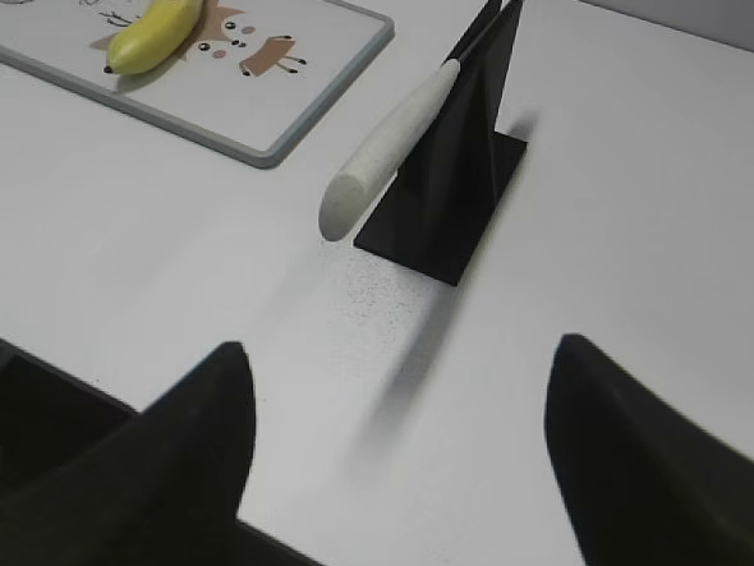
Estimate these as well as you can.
The handle lies roughly 165 millimeters from the fingertips.
